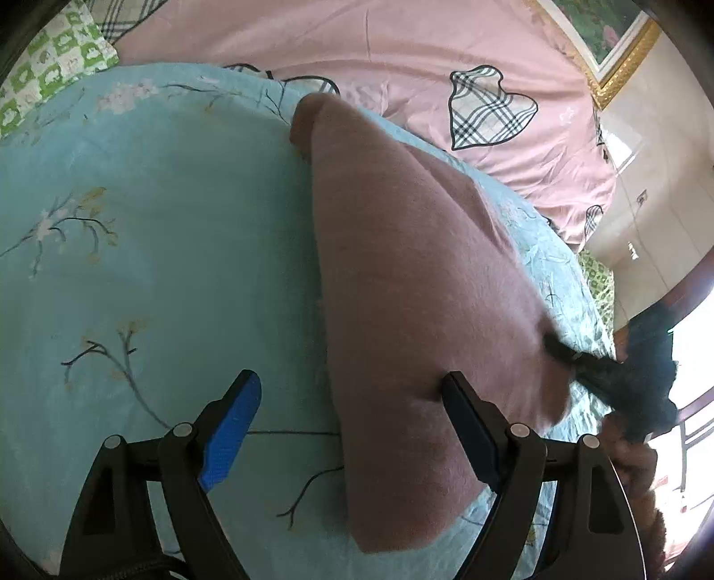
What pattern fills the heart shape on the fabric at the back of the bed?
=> The heart is filled with a black and white plaid pattern.
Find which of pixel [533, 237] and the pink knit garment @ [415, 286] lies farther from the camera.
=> Pixel [533, 237] is farther.
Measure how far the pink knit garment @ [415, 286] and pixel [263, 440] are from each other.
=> About 4.2 inches, straight-line.
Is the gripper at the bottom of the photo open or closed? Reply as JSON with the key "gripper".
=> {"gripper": "open"}
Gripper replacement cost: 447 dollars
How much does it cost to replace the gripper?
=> 447 dollars
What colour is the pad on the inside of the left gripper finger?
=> Blue
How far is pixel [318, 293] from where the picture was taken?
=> Roughly 6.9 inches from the viewpoint.
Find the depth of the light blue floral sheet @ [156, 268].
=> Estimated at 5.0 inches.
